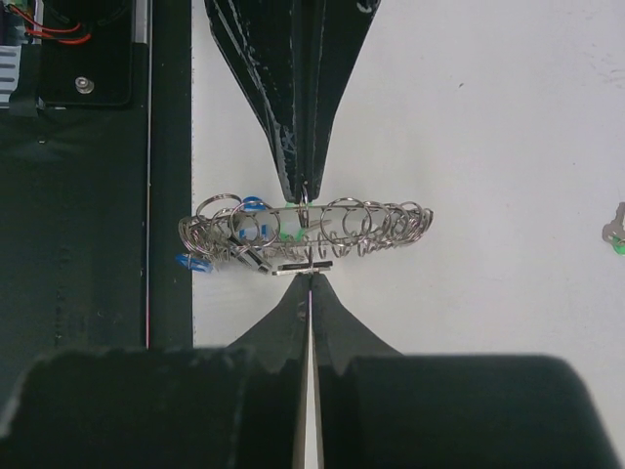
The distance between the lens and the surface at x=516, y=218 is 37.9 cm.
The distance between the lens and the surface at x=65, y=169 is 30.3 cm.
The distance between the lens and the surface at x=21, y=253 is 28.7 cm.
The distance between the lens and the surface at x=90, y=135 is 31.2 cm.
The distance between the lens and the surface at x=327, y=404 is 4.7 cm.
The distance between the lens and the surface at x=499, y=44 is 41.6 cm.
